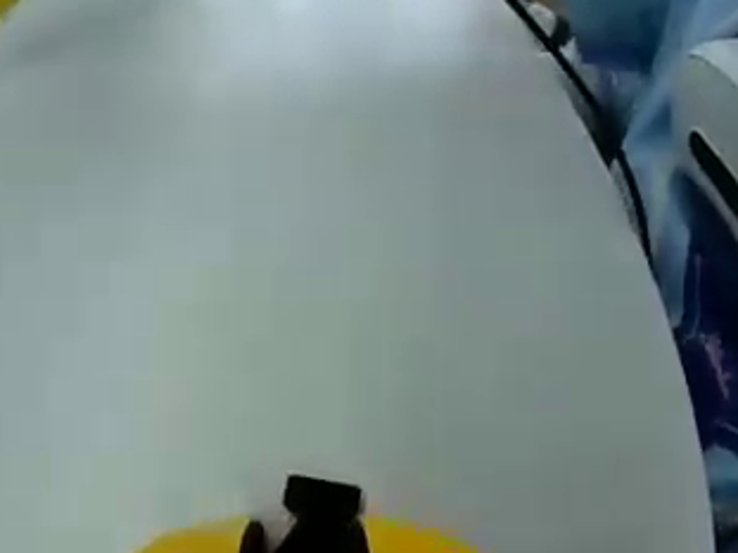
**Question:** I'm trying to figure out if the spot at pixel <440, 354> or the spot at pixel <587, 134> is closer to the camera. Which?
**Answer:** spot at pixel <440, 354>

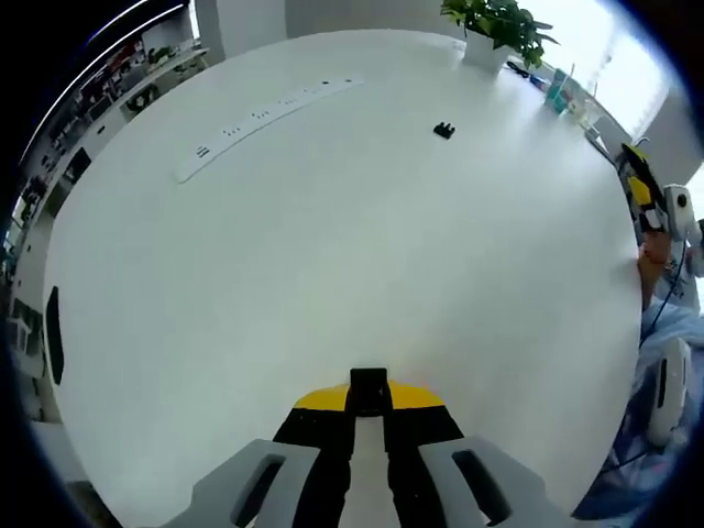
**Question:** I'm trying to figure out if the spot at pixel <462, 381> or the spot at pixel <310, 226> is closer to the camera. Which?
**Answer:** spot at pixel <462, 381>

